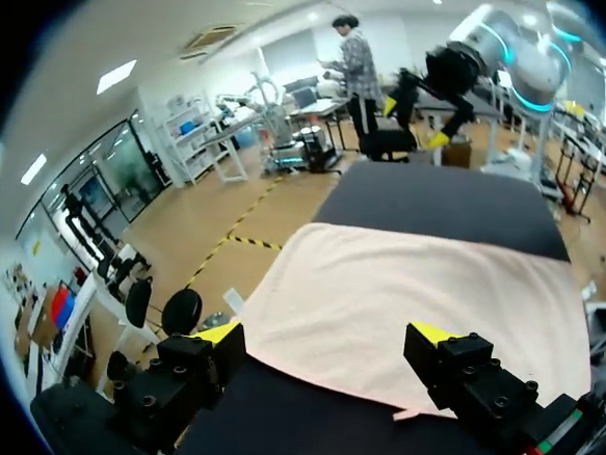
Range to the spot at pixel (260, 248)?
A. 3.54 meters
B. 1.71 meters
B. 1.71 meters
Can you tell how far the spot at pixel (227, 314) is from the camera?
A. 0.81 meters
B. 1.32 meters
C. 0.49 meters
B. 1.32 meters
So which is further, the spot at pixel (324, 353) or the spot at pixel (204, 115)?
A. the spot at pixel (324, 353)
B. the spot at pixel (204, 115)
B. the spot at pixel (204, 115)
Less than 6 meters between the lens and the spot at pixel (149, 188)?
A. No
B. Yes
B. Yes
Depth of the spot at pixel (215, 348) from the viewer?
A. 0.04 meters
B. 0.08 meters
B. 0.08 meters
